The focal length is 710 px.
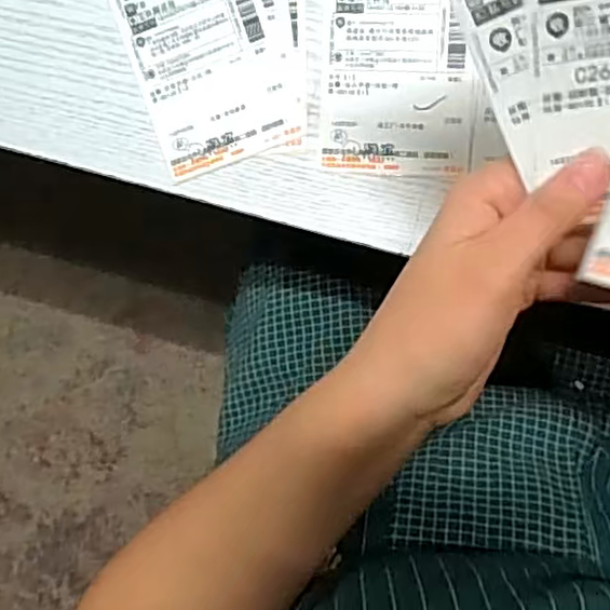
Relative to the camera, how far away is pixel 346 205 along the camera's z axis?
0.356 meters

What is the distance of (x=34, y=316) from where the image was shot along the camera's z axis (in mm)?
1161

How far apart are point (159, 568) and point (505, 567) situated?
173 millimetres

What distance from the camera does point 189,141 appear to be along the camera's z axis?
36.7 cm

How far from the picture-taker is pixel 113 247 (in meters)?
1.084

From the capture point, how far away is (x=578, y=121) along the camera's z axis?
8.79 inches

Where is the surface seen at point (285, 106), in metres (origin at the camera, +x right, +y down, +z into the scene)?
(-0.009, -0.102, 0.354)

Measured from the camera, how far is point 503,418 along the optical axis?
43.5 centimetres

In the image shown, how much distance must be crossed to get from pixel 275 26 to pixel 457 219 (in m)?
0.168

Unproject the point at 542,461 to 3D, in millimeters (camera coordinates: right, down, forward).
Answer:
(141, 90, 418)

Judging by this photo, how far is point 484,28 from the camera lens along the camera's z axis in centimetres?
21.0

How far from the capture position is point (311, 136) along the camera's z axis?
35.4 cm

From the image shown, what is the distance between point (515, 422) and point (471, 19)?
28.6 cm

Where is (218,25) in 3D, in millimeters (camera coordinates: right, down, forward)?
(-43, -144, 354)

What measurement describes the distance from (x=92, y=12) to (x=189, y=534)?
10.37 inches

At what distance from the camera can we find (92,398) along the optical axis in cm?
115.0
